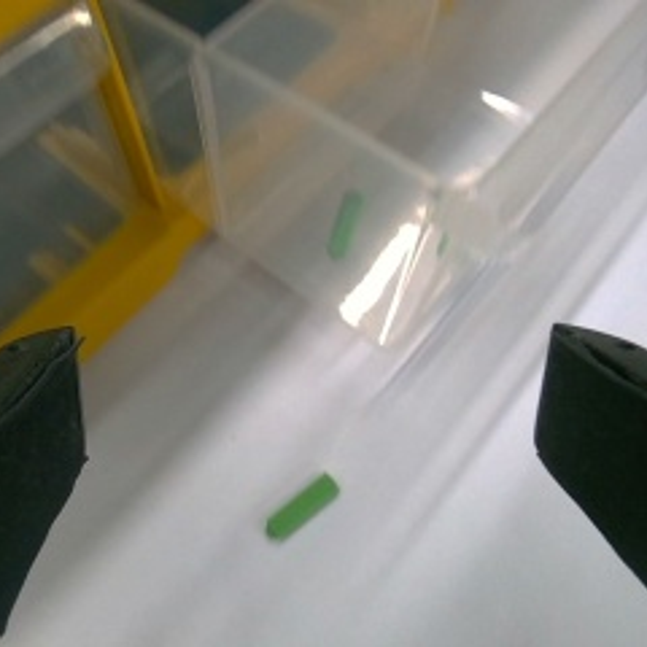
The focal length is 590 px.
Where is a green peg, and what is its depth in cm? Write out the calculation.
Pixel: (300, 508)
Edges: (267, 537), (335, 480)
Apparent size = √((335 - 267)² + (537 - 480)²) = 89 px
Real size ≈ 2.7 cm
Depth = focal length × real size / apparent size = 590 × 2.7 / 89 = 17.9 cm
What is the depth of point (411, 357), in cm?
19.9
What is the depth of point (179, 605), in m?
0.169
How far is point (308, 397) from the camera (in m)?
0.195
